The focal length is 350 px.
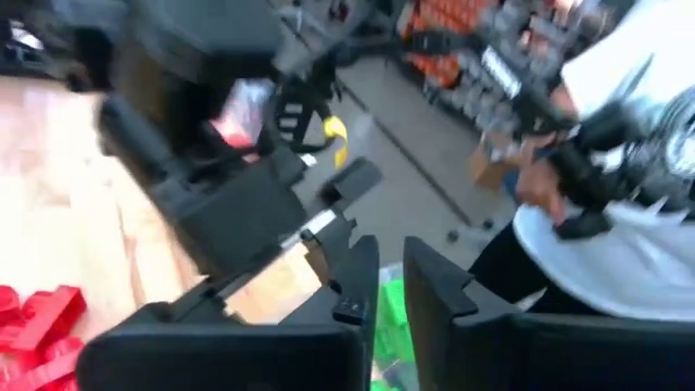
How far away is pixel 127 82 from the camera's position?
16.0 centimetres

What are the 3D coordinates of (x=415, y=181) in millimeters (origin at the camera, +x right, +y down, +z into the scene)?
(475, -126, 2576)

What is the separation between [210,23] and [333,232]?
12.3 cm

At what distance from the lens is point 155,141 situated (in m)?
0.187

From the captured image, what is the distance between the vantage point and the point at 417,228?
2.180 meters

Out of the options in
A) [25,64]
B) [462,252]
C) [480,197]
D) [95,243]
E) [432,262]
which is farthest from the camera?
[480,197]

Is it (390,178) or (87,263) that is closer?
(87,263)

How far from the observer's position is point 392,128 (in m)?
3.101

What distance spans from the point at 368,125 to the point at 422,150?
509 mm

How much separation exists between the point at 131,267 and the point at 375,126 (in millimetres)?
2746

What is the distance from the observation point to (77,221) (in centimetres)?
42.4

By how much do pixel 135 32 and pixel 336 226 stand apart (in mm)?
134

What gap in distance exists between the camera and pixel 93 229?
1.388ft

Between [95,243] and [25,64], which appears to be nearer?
[95,243]

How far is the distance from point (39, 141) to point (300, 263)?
0.407 meters

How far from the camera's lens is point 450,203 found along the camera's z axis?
2522mm

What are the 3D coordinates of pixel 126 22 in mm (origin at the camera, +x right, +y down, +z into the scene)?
(-91, -72, 142)

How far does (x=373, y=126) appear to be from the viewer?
3003mm

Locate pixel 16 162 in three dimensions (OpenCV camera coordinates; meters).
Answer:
(-0.435, -0.048, 0.454)

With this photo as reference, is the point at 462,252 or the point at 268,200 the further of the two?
the point at 462,252

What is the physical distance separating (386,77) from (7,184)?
4.010 meters

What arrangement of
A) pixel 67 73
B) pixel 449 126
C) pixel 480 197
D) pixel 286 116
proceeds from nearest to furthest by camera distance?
pixel 67 73
pixel 286 116
pixel 480 197
pixel 449 126

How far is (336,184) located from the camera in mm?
210
